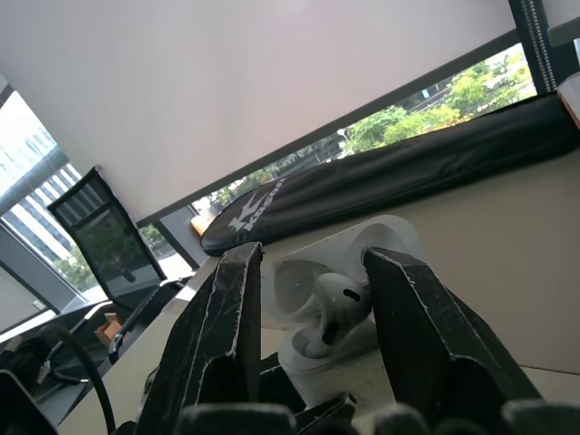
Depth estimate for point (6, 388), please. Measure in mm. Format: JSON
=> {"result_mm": 128}
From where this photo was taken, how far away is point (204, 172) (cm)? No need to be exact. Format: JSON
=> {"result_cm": 109}
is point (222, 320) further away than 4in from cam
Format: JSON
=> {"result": false}
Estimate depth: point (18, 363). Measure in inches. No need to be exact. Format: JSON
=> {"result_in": 5}
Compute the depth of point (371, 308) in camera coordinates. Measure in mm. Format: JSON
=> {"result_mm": 97}
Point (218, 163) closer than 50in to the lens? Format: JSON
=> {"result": true}
